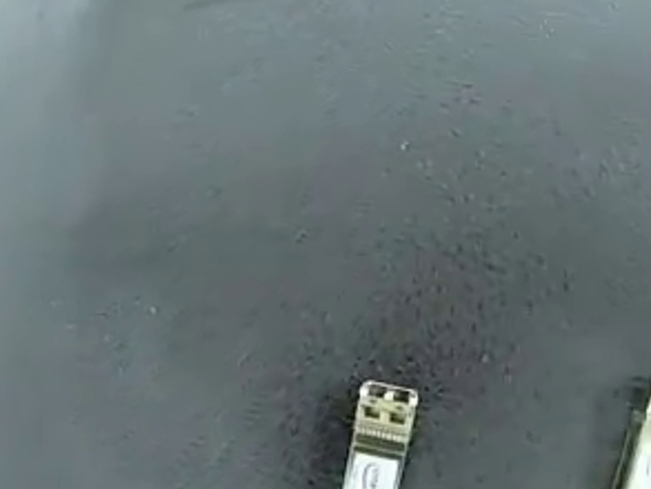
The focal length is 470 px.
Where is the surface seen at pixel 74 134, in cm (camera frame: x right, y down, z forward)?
(-9.8, -4.9, 16.2)

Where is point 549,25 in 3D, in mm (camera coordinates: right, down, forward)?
(70, -79, 134)

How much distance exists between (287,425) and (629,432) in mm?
95

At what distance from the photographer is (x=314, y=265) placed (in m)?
0.128

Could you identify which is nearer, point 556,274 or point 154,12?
point 556,274

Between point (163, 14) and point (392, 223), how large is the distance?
0.132 m

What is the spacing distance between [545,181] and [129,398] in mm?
139

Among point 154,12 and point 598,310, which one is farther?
point 154,12

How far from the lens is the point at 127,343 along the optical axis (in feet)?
0.445

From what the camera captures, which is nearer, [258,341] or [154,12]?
[258,341]

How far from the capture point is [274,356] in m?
0.125

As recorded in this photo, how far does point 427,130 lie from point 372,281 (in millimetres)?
47

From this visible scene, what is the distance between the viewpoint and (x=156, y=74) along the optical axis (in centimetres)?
15.9

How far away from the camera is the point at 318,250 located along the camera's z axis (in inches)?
5.09

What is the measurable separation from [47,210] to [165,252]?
62mm

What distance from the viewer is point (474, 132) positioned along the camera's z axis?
0.423ft

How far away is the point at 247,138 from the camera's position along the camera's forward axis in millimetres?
143

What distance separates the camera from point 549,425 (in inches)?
4.13

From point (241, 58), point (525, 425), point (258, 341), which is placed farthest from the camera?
point (241, 58)

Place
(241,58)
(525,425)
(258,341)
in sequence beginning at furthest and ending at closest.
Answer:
(241,58) > (258,341) > (525,425)

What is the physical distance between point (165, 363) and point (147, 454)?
0.029 meters

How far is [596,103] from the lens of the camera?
12.4 cm

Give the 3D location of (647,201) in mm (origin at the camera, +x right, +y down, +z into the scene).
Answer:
(92, -18, 114)
